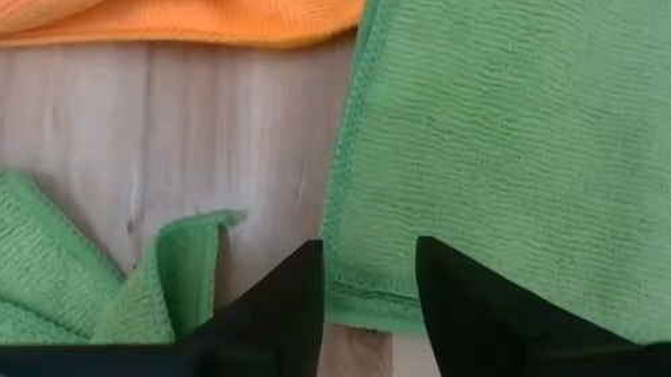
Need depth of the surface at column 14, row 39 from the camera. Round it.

The surface at column 14, row 39 appears at a camera distance of 13 centimetres.

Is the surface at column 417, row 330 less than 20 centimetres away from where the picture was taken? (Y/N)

Y

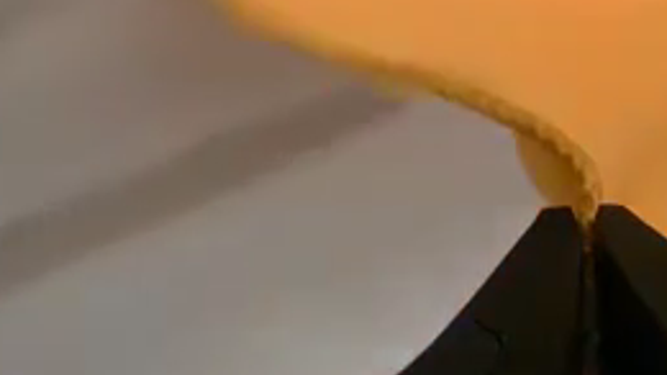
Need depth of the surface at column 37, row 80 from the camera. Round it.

The surface at column 37, row 80 appears at a camera distance of 19 centimetres.

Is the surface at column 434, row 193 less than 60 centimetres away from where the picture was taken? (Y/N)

Y

